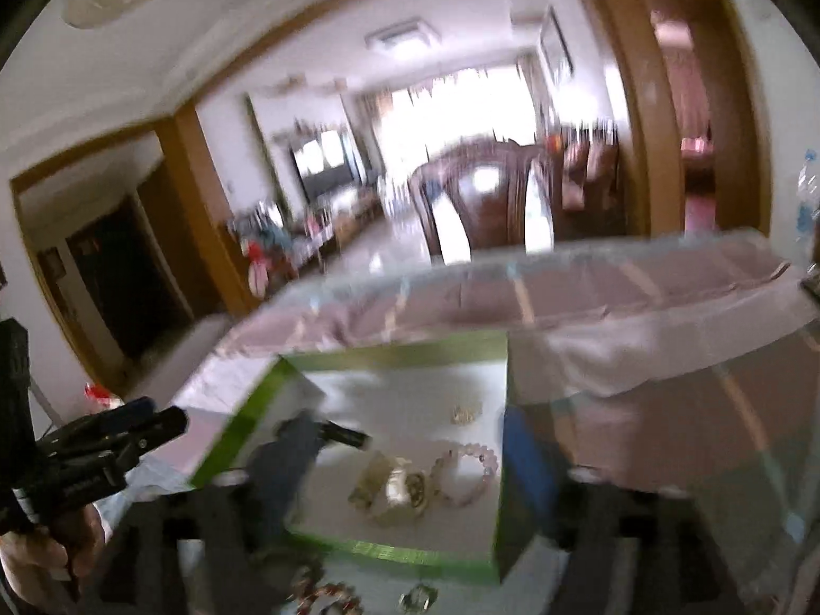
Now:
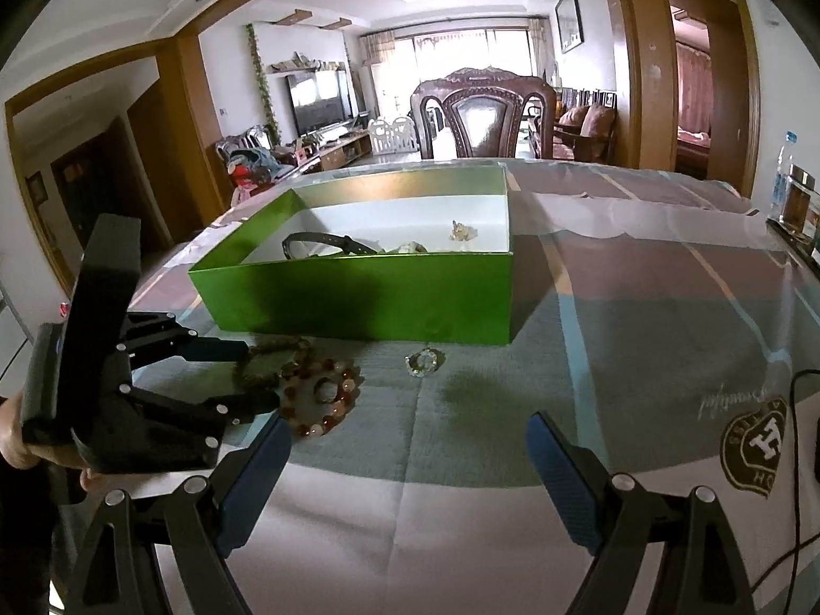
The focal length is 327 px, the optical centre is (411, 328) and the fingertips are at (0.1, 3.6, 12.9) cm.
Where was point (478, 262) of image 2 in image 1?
[463, 562]
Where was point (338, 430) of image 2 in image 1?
out of view
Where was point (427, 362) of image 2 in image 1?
[420, 600]
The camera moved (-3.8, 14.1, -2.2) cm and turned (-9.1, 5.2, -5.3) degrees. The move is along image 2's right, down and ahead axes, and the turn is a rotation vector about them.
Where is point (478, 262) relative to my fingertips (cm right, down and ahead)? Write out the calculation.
Same point in image 1: (463, 562)
Lens distortion: too large to triangulate
Depth by eye: about 18.1 cm
Right of the camera = (x - centre x) * depth / focal length = (478 - 411) * 18.1 / 327 = 3.7 cm
Down from the camera = (y - centre y) * depth / focal length = (262 - 328) * 18.1 / 327 = -3.7 cm
Offset = (right, down, depth) - fingertips = (3.7, -3.7, 18.1) - (0.1, 3.6, 12.9) = (3.6, -7.3, 5.2) cm
Is that point where the fingertips would close? no
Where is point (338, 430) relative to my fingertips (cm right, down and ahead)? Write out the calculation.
Same point in image 1: out of view, so can't triangulate
Depth by eye: about 19.2 cm
Right of the camera: about -4.5 cm
Down from the camera: about 6.3 cm
Offset = (right, down, depth) - fingertips = (-4.5, 6.3, 19.2) - (0.1, 3.6, 12.9) = (-4.6, 2.7, 6.3) cm
Is that point where the fingertips would close? no
